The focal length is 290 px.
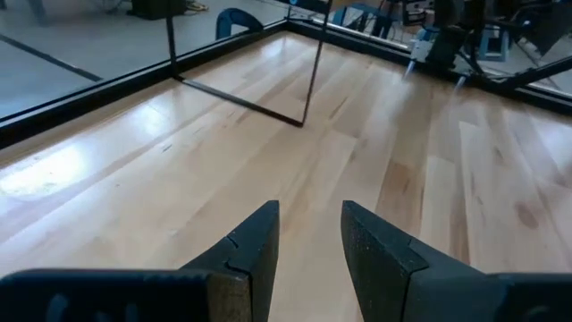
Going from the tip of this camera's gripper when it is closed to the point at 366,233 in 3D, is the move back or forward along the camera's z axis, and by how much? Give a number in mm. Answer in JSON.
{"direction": "back", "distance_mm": 30}

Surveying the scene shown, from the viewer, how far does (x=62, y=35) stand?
2.52 m

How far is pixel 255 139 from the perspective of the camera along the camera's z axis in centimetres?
33.5

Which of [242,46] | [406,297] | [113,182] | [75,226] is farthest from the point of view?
[242,46]

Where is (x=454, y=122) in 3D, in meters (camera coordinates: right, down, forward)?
(0.268, -0.065, 0.463)

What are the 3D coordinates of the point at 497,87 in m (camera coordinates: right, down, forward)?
(0.447, -0.163, 0.611)

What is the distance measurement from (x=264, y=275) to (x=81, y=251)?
0.614ft

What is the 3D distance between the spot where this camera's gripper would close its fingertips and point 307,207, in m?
0.16

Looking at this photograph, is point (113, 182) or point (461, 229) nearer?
point (113, 182)

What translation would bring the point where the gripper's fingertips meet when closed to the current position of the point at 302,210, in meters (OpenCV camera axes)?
(0.003, 0.023, 0.151)

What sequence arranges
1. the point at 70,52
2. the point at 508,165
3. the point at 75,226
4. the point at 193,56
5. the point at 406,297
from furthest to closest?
the point at 70,52, the point at 193,56, the point at 508,165, the point at 75,226, the point at 406,297

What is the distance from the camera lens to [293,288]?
203mm

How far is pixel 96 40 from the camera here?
256.4 centimetres

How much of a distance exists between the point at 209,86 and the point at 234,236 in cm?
38.0

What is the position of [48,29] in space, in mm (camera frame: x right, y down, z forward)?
(-2136, -1191, 2556)

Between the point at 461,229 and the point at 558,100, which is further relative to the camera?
the point at 558,100

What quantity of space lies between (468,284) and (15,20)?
3.79 meters

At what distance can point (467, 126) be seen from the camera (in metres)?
0.46

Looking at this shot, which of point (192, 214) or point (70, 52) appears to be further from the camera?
point (70, 52)

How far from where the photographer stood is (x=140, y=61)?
239.5 centimetres

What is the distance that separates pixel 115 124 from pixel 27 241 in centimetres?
14.9

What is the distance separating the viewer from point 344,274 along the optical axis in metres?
0.22

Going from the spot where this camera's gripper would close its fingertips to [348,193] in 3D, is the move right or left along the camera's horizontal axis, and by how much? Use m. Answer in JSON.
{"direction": "right", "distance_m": 0.050}

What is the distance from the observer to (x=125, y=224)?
8.62 inches

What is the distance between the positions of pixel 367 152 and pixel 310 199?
119mm

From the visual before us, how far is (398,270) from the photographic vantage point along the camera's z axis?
0.06 m

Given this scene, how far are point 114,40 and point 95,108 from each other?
9.472 feet
